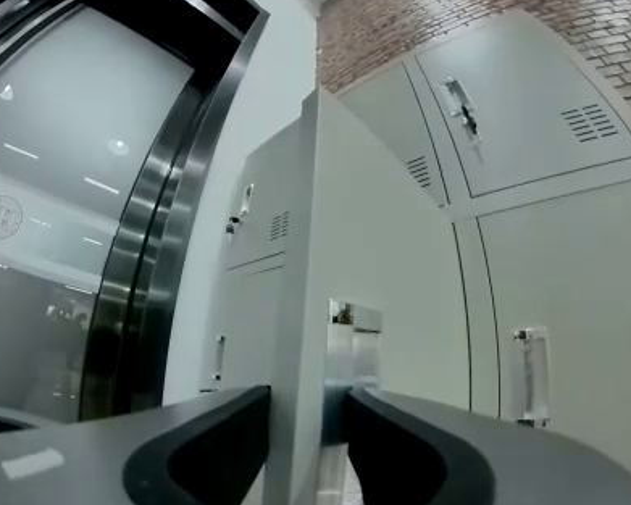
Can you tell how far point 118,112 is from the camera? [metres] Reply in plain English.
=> Roughly 0.699 m from the viewpoint.
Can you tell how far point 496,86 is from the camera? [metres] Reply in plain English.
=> Roughly 0.315 m from the viewpoint.
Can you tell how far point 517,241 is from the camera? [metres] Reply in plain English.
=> Roughly 0.243 m from the viewpoint.
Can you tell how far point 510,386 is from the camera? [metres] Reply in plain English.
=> Roughly 0.196 m from the viewpoint.
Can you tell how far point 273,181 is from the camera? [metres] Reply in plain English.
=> Roughly 0.642 m from the viewpoint.
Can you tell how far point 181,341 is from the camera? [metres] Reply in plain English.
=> Roughly 0.542 m from the viewpoint.
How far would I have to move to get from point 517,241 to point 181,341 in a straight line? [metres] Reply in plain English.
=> About 0.692 m.
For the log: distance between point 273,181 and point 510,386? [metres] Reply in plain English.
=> Roughly 0.641 m.
